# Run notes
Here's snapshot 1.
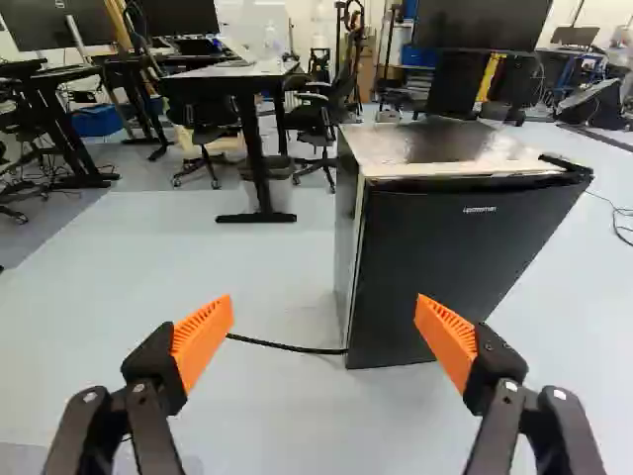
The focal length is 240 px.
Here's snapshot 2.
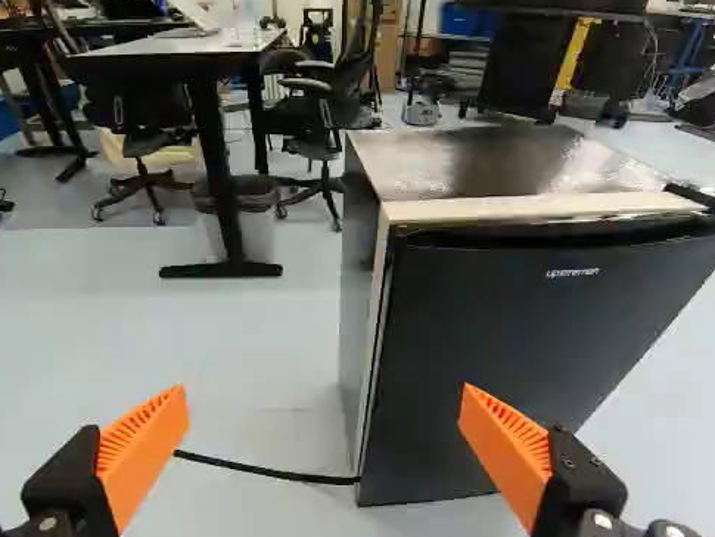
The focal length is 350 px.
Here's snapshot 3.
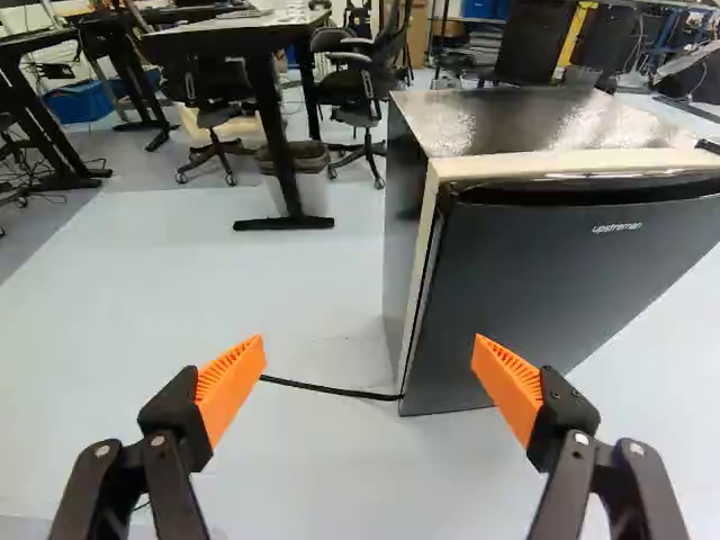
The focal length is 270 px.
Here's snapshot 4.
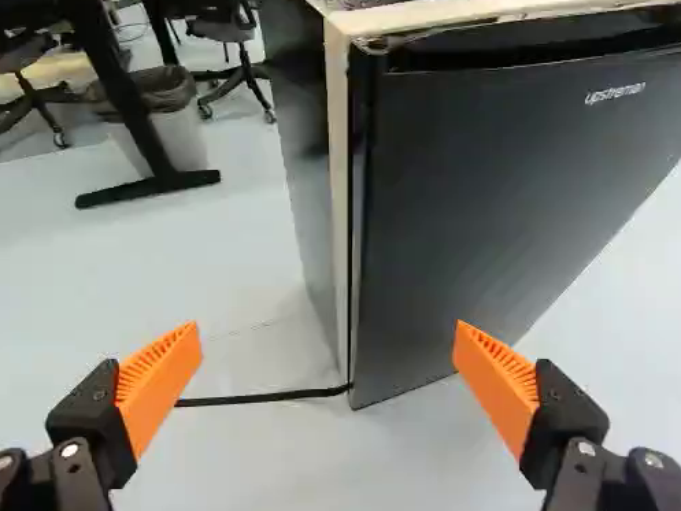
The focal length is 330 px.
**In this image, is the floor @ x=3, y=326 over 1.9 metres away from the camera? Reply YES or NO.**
NO

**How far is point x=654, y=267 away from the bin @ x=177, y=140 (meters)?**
1.70

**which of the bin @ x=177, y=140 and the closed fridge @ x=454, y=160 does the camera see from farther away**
bin

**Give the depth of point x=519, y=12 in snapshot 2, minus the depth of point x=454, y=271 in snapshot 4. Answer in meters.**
2.99

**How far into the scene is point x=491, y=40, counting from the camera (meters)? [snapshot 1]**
2.85

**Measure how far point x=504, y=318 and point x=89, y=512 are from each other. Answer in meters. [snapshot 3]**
0.52

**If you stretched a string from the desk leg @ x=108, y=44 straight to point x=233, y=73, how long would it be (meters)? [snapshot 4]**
1.08

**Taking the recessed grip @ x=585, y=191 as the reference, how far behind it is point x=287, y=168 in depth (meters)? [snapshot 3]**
0.90

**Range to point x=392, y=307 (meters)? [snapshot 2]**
0.47

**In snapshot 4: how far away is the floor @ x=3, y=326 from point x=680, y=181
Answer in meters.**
2.49

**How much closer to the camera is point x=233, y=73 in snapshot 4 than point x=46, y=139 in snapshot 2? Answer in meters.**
1.31

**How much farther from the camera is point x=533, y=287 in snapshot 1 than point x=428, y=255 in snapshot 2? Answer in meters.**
0.79

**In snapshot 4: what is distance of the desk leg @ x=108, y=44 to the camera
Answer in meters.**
0.86

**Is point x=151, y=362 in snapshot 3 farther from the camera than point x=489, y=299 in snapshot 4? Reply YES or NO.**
YES

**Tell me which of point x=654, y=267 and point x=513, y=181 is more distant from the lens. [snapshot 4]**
point x=654, y=267

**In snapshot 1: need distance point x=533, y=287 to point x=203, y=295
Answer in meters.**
1.71

